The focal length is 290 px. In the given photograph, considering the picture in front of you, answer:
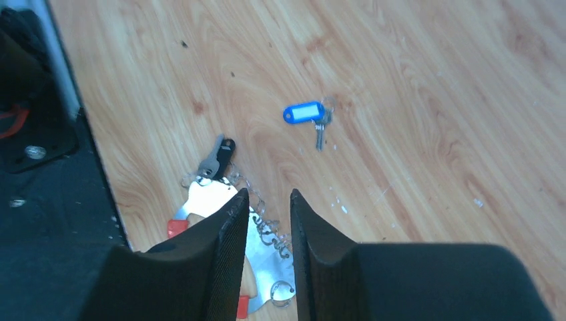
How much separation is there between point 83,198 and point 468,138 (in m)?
0.43

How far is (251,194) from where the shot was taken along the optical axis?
0.995 feet

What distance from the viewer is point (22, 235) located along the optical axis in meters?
0.27

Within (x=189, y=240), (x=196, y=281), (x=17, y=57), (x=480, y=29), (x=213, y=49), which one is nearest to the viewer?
(x=196, y=281)

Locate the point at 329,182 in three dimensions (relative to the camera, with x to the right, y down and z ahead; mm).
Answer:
(53, 25, 313)

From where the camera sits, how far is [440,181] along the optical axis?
32.2 cm

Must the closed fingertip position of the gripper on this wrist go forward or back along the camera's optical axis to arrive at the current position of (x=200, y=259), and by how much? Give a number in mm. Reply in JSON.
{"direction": "back", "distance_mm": 86}

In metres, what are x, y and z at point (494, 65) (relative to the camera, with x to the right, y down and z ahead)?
(0.282, -0.122, 0.375)

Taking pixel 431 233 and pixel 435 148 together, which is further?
pixel 435 148

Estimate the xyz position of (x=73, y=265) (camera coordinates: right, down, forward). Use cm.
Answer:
(-2.3, 1.2, 3.2)

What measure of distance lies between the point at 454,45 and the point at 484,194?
202mm

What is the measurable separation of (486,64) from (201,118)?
37.4 centimetres

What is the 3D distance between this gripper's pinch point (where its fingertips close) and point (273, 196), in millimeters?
157

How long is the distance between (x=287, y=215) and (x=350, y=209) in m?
0.07

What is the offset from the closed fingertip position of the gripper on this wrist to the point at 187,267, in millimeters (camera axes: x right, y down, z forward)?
(-11, 0, -98)

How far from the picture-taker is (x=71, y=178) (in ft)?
0.97

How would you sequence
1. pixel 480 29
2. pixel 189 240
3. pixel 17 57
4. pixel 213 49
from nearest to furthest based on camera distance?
pixel 189 240 < pixel 17 57 < pixel 213 49 < pixel 480 29

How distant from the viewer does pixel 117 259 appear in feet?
0.12

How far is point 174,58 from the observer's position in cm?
34.6

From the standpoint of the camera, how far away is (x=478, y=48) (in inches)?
15.04

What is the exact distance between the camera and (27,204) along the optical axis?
0.28 m

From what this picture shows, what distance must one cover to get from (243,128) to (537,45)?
0.42 meters

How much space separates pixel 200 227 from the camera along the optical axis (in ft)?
0.30

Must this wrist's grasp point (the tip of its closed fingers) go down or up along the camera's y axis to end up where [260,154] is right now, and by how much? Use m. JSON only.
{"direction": "up", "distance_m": 0.025}

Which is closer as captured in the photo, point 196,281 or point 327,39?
point 196,281

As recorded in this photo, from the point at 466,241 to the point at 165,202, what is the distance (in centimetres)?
32.0

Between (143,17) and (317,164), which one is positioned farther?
(143,17)
